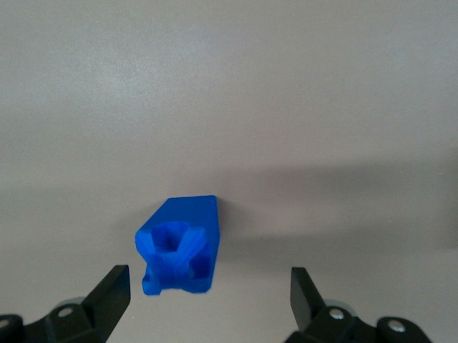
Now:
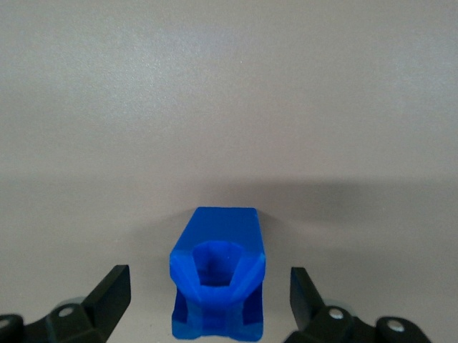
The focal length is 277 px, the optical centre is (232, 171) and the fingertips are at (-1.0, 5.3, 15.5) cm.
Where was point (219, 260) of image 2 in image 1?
[175, 236]
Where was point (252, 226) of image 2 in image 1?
[206, 208]
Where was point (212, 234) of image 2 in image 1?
[171, 217]
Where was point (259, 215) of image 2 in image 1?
[218, 200]
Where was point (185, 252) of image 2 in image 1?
[145, 231]
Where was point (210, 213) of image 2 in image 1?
[177, 202]
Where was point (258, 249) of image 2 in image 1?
[203, 225]
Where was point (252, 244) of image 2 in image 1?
[198, 222]
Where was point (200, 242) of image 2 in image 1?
[159, 223]
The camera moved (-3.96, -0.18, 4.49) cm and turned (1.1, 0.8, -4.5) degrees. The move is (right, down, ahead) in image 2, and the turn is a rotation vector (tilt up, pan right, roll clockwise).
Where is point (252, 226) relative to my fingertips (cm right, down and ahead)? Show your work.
Match in image 1: (206, 208)
Lens distortion: small
Corrected for the turn = (206, 208) rotated by (-1.1, -0.8, 4.5) degrees = (199, 211)
Parallax in x = 199 - 252 = -53 px
Pixels from centre = 199 - 232 = -33 px
Depth = (focal length · move right - pixels from centre · move ahead) / parallax = (277 · (-3.96) - (-33) · 4.49) / (-53) = (-1096.92 - (-148.17)) / (-53) = -948.75 / (-53) = 17.9 cm
Right of the camera = (x - centre x) · depth / focal length = (252 - 232) · 17.9 / 277 = 1.3 cm
Down from the camera = (y - centre y) · depth / focal length = (226 - 171) · 17.9 / 277 = 3.6 cm
From the fingertips = (right, down, depth) - fingertips = (1.3, 3.6, 17.9) - (-1.0, 5.3, 15.5) = (2.3, -1.7, 2.4) cm
Is that point where the fingertips would close? no
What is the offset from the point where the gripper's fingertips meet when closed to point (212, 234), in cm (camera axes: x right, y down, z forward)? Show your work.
Match in image 1: (171, 217)
Lens distortion: small
Corrected for the turn = (171, 217) rotated by (-1.1, -0.8, 4.5) degrees = (163, 218)
Parallax in x = 163 - 212 = -49 px
Pixels from centre = 163 - 232 = -69 px
Depth = (focal length · move right - pixels from centre · move ahead) / parallax = (277 · (-3.96) - (-69) · 4.49) / (-49) = (-1096.92 - (-309.81)) / (-49) = -787.11 / (-49) = 16.1 cm
Right of the camera = (x - centre x) · depth / focal length = (212 - 232) · 16.1 / 277 = -1.2 cm
Down from the camera = (y - centre y) · depth / focal length = (234 - 171) · 16.1 / 277 = 3.7 cm
From the fingertips = (right, down, depth) - fingertips = (-1.2, 3.7, 16.1) - (-1.0, 5.3, 15.5) = (-0.2, -1.6, 0.6) cm
Is that point where the fingertips would close? maybe
